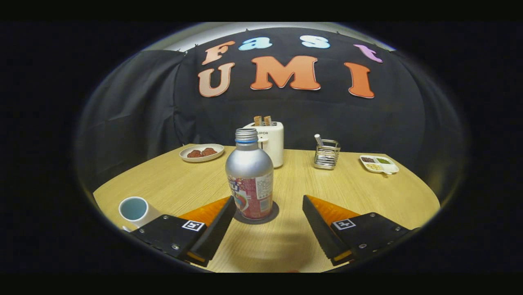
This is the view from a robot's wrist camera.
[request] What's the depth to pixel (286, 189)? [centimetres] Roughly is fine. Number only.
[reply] 32
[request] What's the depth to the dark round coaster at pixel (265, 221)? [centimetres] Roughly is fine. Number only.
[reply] 21
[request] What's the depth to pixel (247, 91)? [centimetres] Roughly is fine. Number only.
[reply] 66
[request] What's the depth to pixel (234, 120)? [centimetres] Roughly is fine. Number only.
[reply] 74
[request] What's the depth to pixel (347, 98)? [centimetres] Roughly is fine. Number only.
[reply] 52
